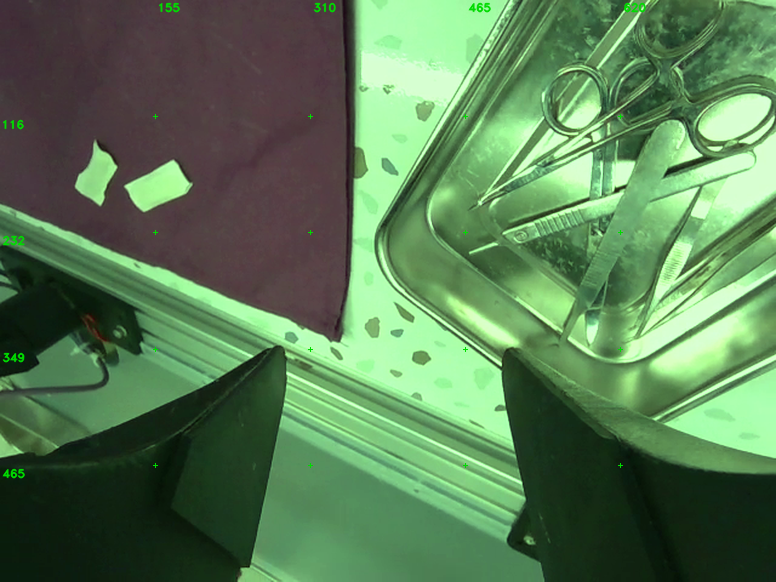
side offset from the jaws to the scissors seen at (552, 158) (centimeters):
right: 7.0
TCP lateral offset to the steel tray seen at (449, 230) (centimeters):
right: 2.9
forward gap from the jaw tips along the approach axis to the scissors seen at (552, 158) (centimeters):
10.2
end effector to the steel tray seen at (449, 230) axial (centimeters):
11.3
